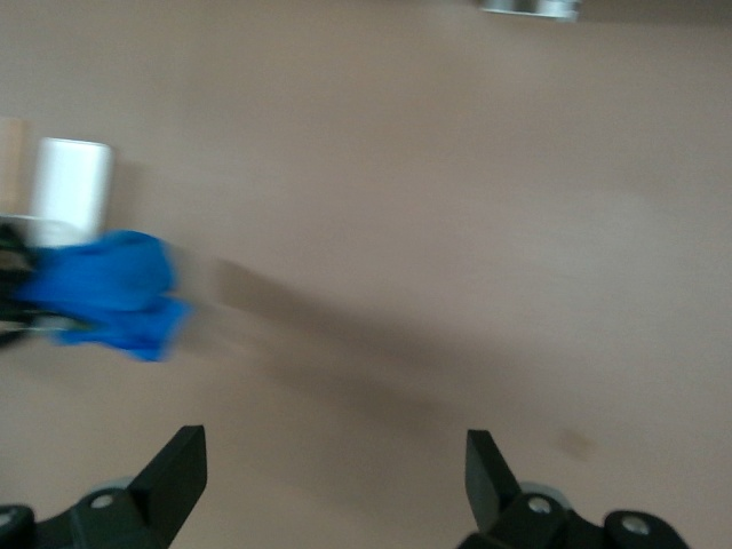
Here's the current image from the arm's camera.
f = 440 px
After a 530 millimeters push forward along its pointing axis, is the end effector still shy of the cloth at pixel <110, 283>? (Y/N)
N

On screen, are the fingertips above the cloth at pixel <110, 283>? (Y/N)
N.

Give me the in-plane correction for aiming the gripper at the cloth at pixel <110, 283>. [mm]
Correction is 219 millimeters to the left and 27 millimeters up.

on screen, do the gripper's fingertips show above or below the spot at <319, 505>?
The gripper's fingertips appear above the spot at <319, 505> in the picture.

